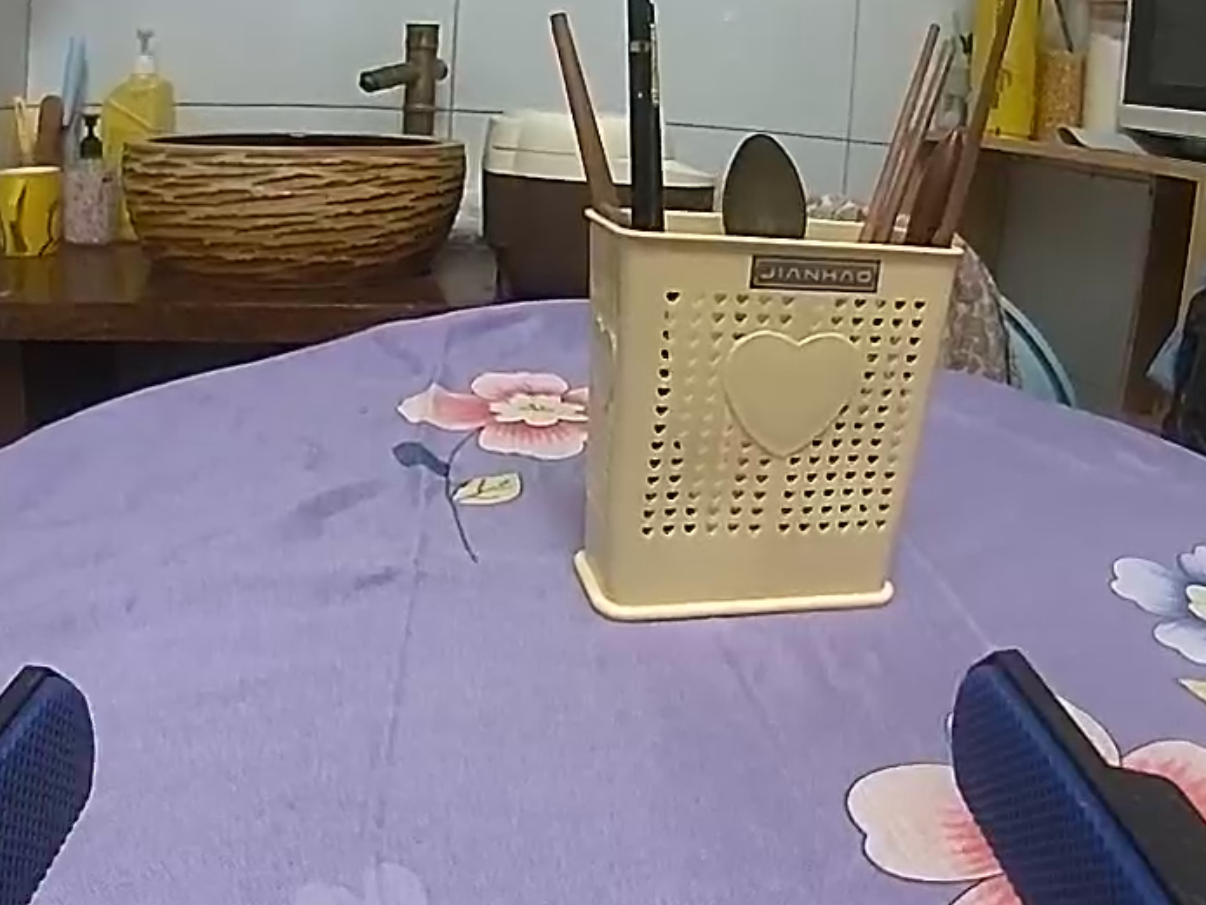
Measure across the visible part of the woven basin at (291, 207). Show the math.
Actual span ≈ 34.7 cm
Opposite edges: (126, 210), (456, 210)
Span in pixels = 456 - 126 = 330 px
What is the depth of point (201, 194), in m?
1.00
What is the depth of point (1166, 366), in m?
0.95
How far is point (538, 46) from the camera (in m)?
1.43
